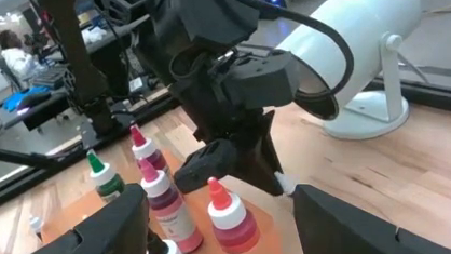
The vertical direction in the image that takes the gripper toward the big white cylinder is up.
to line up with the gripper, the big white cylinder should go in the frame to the left.
